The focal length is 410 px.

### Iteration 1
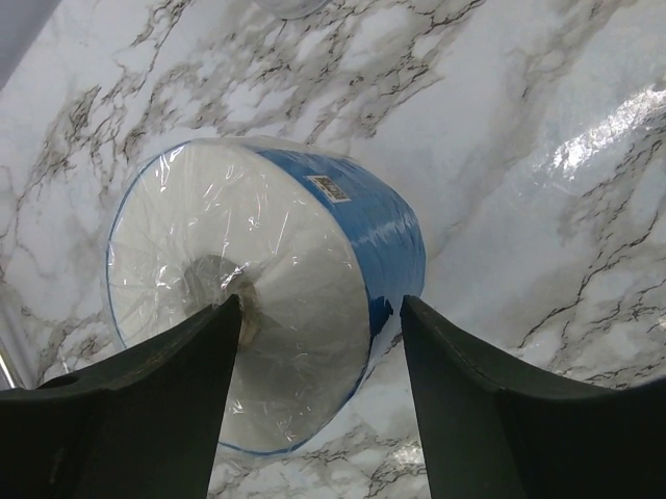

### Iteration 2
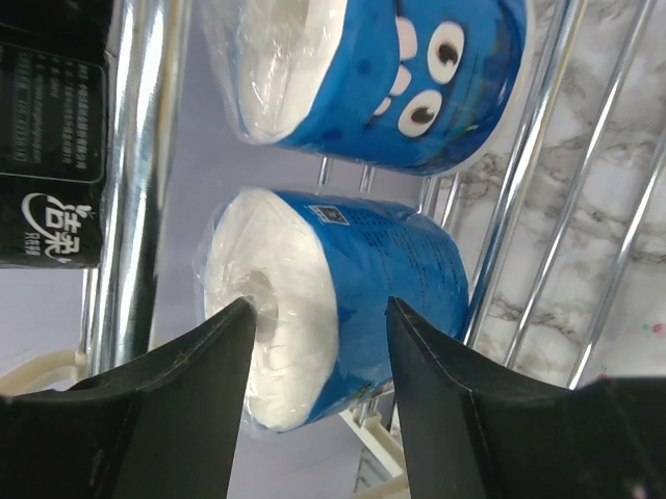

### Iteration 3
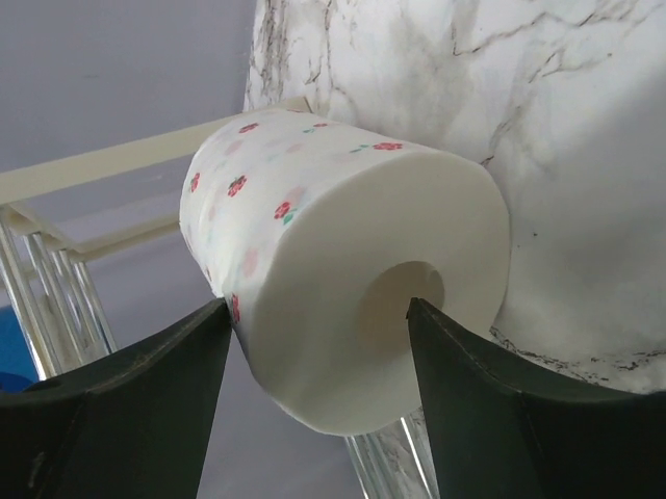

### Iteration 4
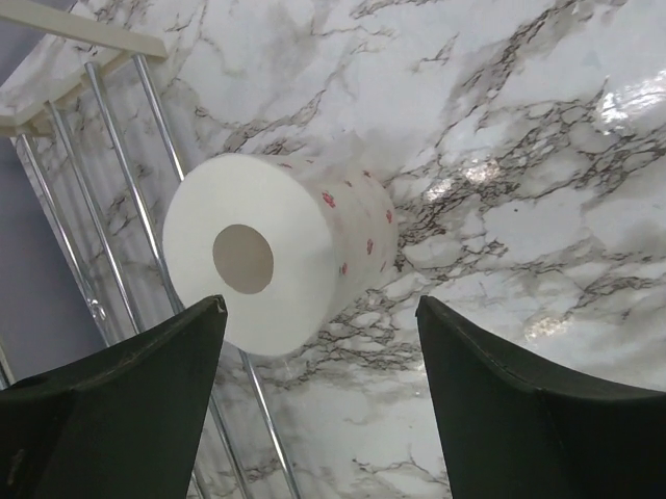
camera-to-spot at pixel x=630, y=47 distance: 22 cm
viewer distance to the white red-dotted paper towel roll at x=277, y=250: 20 cm
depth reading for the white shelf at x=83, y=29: 28 cm
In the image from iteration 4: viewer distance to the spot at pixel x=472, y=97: 26 cm
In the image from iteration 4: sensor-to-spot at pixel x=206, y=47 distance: 33 cm
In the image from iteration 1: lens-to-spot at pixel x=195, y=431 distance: 10 cm
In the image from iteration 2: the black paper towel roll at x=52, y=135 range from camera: 14 cm
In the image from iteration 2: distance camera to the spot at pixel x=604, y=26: 34 cm
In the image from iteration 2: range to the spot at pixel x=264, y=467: 48 cm
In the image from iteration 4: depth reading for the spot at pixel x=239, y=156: 20 cm
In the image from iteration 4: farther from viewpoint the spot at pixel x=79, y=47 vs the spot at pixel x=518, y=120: the spot at pixel x=79, y=47
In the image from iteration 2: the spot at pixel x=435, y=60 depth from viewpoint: 16 cm
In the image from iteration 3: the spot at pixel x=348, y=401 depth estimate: 15 cm
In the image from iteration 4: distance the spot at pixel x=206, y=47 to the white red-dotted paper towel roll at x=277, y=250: 22 cm
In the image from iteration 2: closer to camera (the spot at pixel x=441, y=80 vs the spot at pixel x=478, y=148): the spot at pixel x=441, y=80
